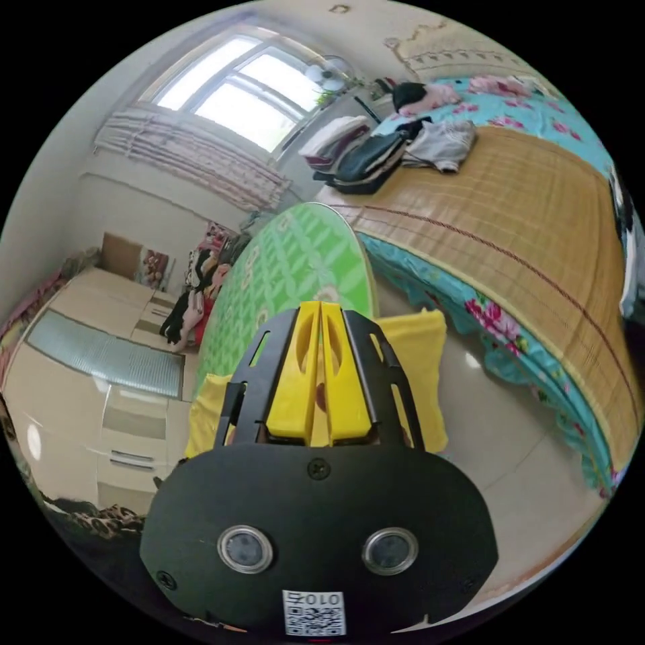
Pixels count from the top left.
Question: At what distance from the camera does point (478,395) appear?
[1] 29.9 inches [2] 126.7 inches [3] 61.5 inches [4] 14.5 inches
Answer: 1

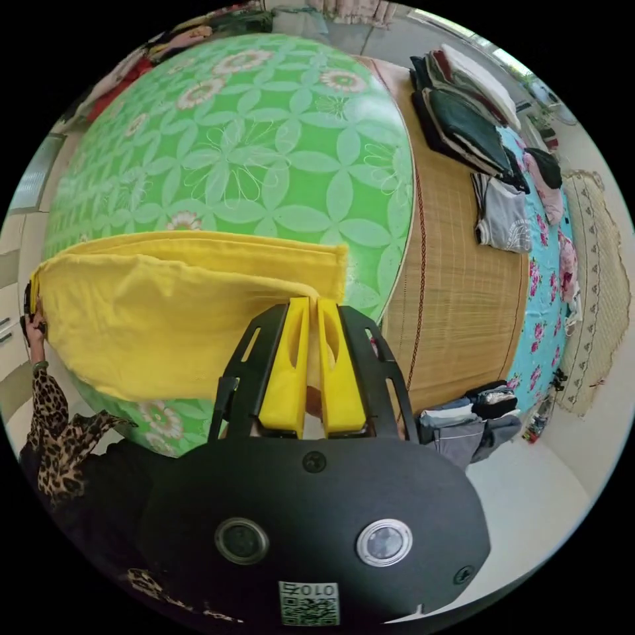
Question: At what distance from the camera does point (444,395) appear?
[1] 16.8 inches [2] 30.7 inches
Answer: 2

